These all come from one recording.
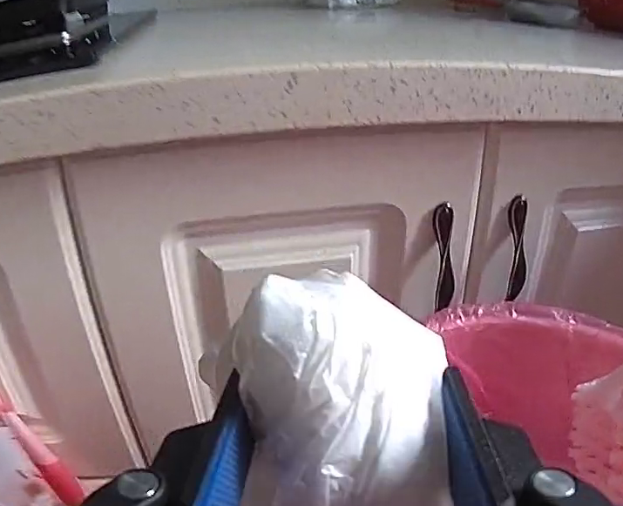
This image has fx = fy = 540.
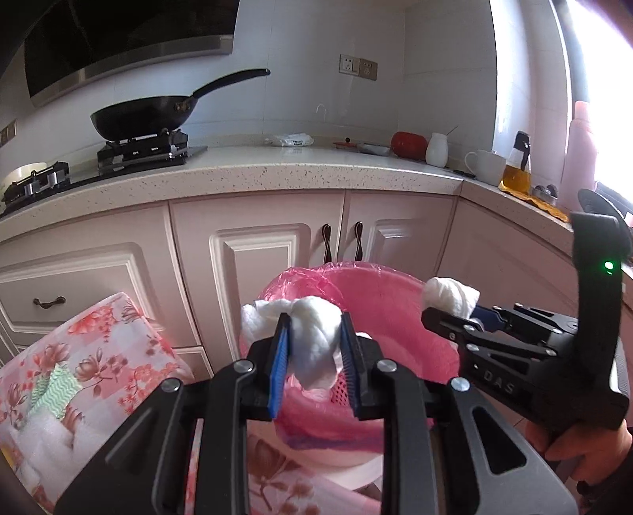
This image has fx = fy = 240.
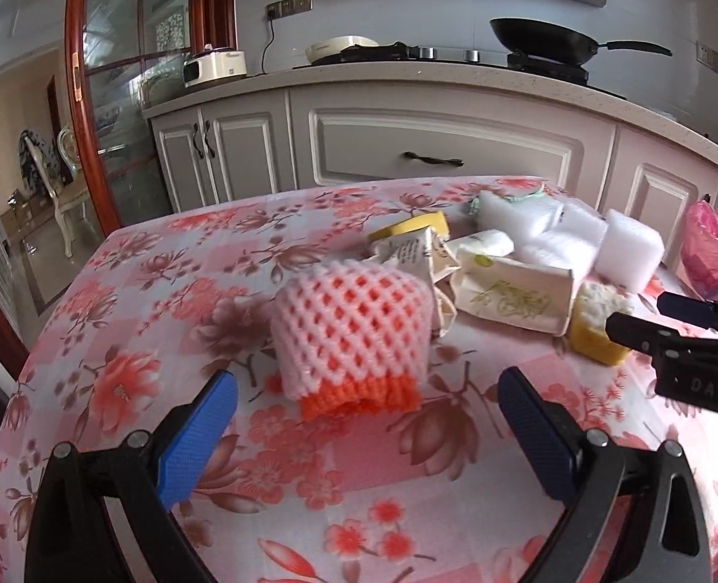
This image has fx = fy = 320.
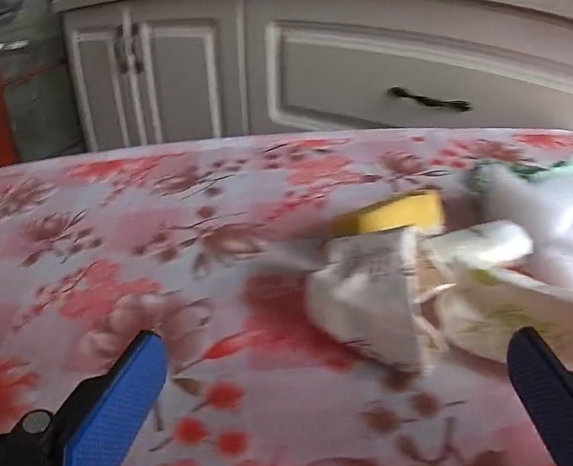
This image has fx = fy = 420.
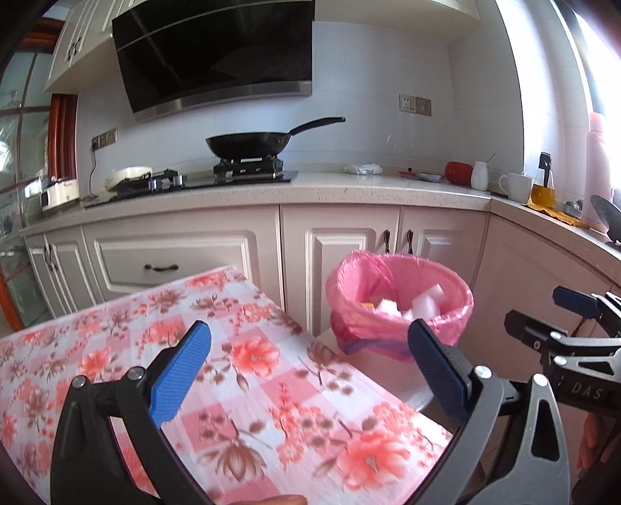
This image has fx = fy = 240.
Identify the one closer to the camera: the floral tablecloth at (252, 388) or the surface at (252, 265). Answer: Looks like the floral tablecloth at (252, 388).
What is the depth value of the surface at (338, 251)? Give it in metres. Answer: That's 0.589 m.
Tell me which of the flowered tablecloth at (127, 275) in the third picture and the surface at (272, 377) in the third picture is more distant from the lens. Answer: The flowered tablecloth at (127, 275) in the third picture is the more distant one.
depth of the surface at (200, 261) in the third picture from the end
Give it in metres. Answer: Close to 0.314 m.
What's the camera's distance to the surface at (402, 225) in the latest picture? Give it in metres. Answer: Around 0.562 m.
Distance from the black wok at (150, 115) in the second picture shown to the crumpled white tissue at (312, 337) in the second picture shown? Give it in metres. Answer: Around 0.561 m, point to point.
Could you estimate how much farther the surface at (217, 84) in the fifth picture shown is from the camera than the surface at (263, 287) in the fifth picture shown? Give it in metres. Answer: Roughly 0.136 m farther from the camera.
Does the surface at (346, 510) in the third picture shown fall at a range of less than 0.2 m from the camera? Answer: Yep.
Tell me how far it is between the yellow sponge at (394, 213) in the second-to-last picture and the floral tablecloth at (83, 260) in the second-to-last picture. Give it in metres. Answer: That's roughly 0.226 m.
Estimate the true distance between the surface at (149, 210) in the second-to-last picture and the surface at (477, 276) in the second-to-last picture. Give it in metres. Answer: Roughly 0.263 m.
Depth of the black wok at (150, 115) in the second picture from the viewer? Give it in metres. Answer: 0.368 m, roughly.
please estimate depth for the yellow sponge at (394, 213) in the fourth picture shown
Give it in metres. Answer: Looks like 0.247 m.
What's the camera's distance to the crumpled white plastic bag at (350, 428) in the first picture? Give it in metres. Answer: Somewhere near 0.106 m.
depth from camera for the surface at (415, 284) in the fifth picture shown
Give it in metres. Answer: The camera is 0.466 m from the surface at (415, 284) in the fifth picture shown.
